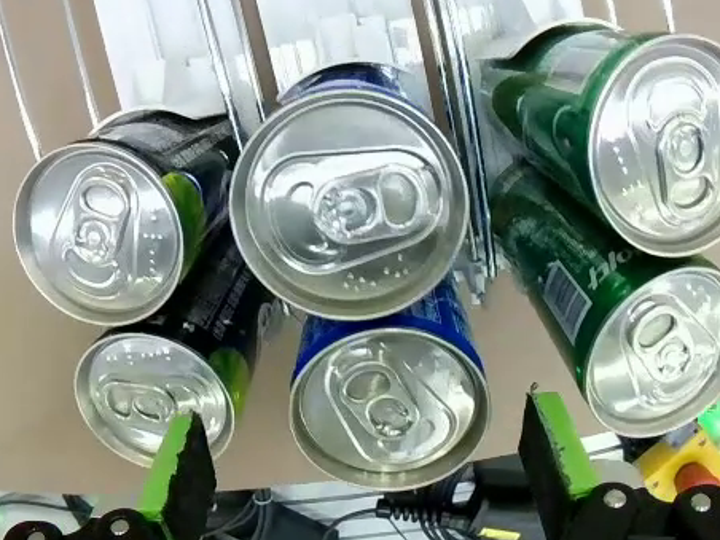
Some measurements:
Compared with the blue Pocari can located at column 389, row 403, is the point at column 50, row 424 farther from the camera? It may not be in the frame, in which case answer "None".
Yes
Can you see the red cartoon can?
No
Any green can in view?
Yes
